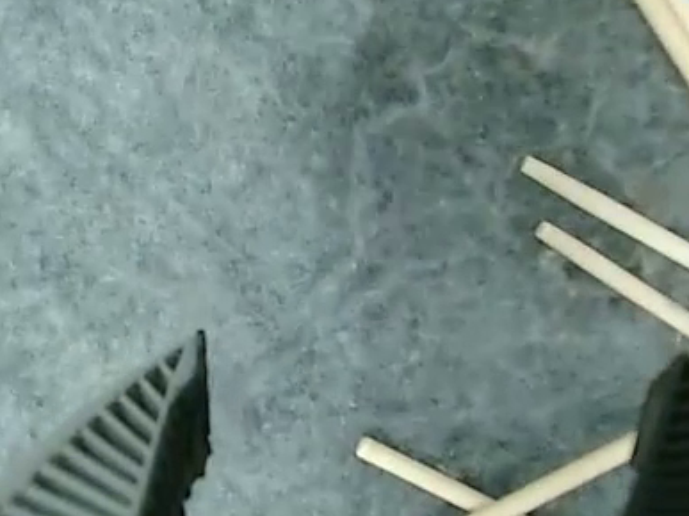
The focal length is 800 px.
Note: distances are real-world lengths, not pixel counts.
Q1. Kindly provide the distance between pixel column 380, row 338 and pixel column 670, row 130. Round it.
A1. 3 inches

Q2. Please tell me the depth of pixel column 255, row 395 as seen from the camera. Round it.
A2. 8 inches

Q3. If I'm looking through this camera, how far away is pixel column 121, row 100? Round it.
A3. 8 inches

